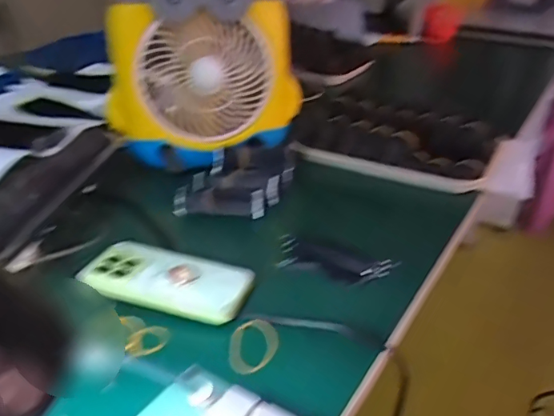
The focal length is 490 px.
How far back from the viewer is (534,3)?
2.16 metres

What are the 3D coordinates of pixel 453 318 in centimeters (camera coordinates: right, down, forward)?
(51.8, 32.3, 144.5)

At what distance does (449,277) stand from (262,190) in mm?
965

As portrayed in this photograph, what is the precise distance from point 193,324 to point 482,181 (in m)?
0.44

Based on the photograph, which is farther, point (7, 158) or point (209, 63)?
point (209, 63)

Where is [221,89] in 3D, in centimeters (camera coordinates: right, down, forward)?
(-7.6, -16.3, 67.5)

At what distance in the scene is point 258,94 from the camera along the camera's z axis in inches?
27.95

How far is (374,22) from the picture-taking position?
188.3cm

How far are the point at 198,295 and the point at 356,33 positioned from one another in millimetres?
1186

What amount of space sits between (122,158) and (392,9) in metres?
1.33

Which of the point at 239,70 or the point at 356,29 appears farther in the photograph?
the point at 356,29

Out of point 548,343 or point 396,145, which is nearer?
point 396,145

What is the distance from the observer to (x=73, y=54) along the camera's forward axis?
120.7cm

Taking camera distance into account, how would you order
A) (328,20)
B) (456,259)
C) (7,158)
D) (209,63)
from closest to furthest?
1. (7,158)
2. (209,63)
3. (456,259)
4. (328,20)

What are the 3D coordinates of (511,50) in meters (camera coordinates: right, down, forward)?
(0.777, -0.525, 1.634)

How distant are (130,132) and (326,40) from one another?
64.6 centimetres

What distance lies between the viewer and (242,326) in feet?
1.47

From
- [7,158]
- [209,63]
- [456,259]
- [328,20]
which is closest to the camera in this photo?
[7,158]

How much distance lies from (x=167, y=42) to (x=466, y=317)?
1.20 metres

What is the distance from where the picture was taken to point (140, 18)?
62.7cm

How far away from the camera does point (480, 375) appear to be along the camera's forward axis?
4.947 feet

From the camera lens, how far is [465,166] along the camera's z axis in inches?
26.11

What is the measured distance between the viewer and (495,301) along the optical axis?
4.649ft
